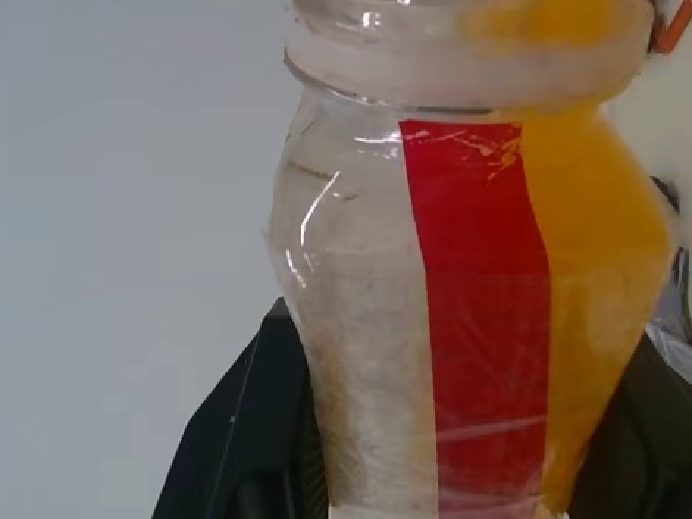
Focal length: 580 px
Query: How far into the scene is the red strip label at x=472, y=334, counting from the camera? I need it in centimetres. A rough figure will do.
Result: 6
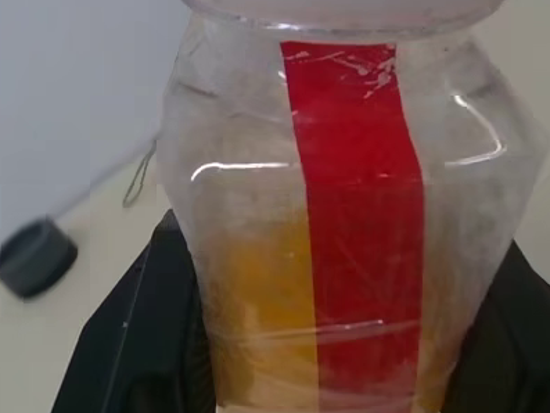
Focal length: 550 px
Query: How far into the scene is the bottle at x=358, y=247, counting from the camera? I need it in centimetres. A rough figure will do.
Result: 6
